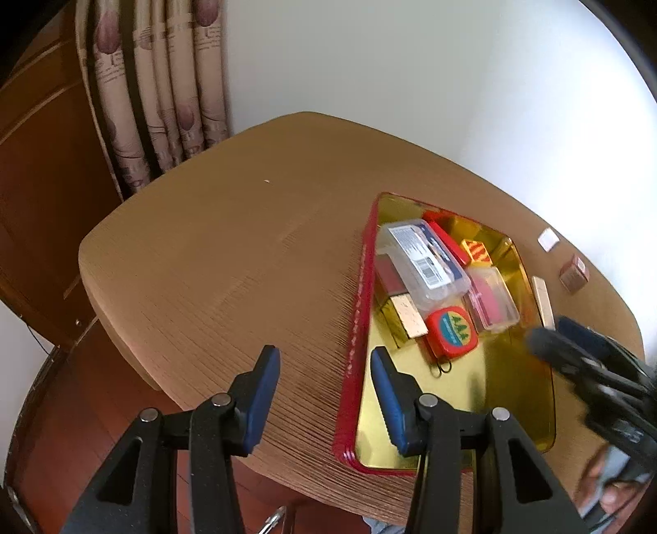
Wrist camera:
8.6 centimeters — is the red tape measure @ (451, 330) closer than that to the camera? no
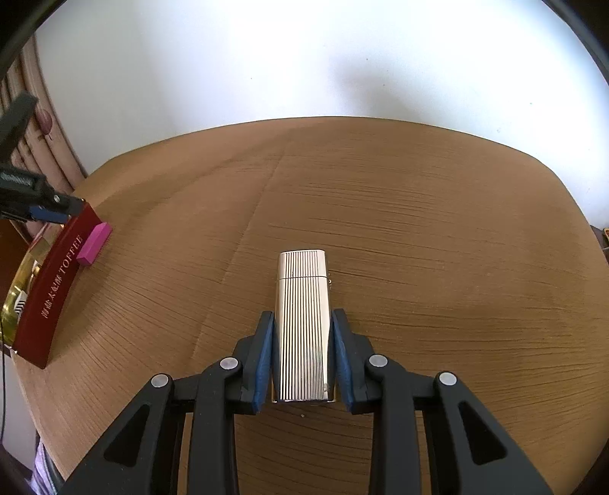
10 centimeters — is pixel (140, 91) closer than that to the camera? no
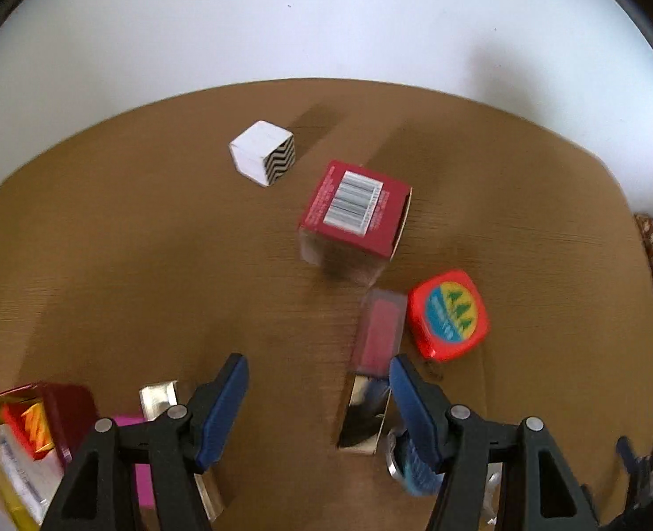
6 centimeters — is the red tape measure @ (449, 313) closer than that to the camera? no
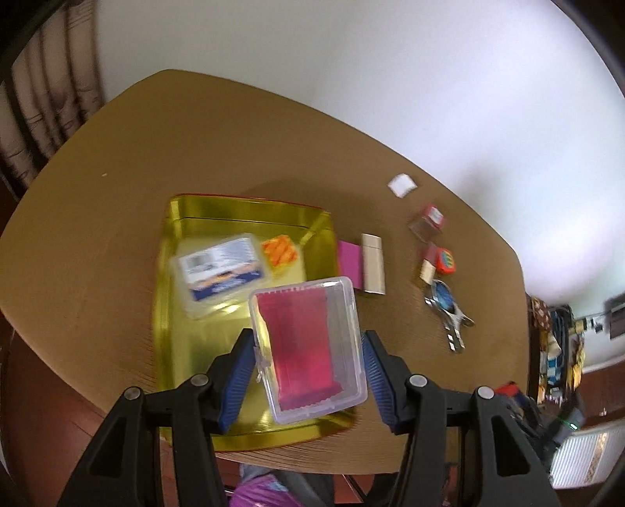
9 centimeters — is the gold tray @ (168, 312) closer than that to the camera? no
